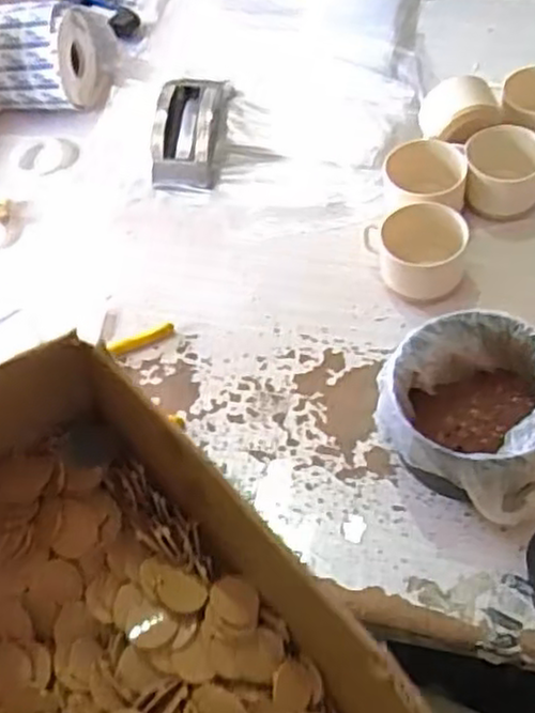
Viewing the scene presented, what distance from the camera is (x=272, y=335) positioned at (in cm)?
82.2

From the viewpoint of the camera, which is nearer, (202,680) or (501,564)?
(202,680)

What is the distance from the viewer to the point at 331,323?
0.82 m

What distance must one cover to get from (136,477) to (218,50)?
78.9cm

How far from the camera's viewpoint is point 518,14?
1.10 meters

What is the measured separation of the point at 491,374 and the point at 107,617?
40.1 cm

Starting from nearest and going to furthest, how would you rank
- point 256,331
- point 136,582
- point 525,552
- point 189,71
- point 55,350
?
point 55,350 < point 136,582 < point 525,552 < point 256,331 < point 189,71

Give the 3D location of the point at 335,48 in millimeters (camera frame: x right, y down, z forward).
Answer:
(96, -428, 1095)

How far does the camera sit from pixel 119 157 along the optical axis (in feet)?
3.32

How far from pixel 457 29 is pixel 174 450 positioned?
2.966ft

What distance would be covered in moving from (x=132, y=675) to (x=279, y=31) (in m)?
0.93

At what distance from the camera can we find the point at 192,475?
16.84 inches

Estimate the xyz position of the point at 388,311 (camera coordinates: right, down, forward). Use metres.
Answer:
(0.129, -0.047, 0.815)

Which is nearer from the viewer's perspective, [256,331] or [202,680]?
[202,680]

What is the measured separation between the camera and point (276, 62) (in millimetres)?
1078

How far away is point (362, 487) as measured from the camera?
703 mm

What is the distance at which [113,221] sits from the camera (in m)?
0.96

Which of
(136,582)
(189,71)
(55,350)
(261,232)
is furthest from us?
(189,71)

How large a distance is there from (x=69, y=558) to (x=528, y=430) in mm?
348

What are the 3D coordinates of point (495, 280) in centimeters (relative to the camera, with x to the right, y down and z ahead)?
(24.8, -8.2, 82.8)

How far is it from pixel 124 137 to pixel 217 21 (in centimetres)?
26.6

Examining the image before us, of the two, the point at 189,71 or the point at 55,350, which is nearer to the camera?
the point at 55,350

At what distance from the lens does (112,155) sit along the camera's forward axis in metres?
1.02
